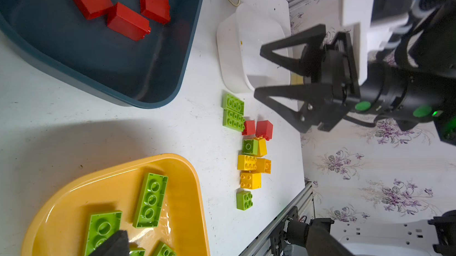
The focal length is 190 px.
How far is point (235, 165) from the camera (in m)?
0.42
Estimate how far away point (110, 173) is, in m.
0.17
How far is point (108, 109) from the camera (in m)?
0.23
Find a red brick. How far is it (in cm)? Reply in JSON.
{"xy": [125, 21], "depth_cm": 21.8}
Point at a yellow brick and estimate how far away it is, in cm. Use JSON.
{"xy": [250, 179], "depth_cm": 41.3}
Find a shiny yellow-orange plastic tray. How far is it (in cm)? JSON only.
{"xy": [105, 191], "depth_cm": 21.9}
